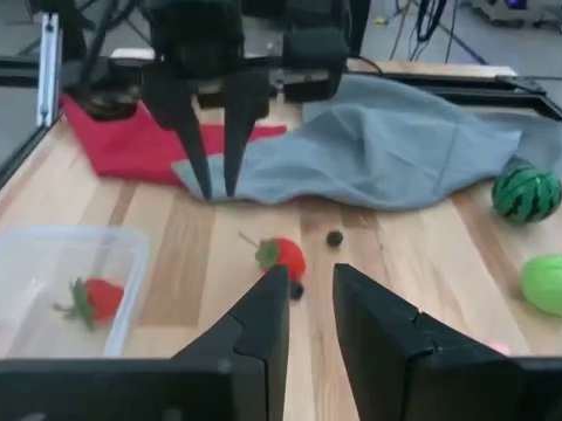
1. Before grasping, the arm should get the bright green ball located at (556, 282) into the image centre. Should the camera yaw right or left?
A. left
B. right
B
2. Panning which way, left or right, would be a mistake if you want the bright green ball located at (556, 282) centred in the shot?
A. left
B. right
A
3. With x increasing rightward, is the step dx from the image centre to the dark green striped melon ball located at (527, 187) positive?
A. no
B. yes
B
